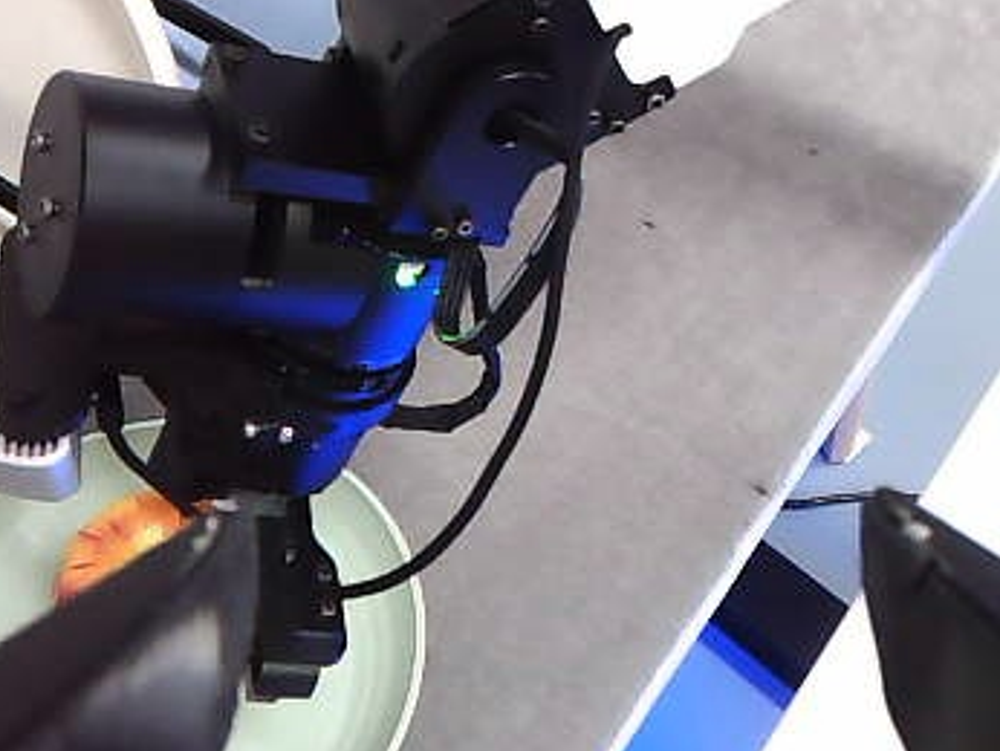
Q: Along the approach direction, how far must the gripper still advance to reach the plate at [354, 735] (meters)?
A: about 0.281 metres
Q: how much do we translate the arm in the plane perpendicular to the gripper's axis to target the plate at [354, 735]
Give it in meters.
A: left 0.077 metres / down 0.259 metres
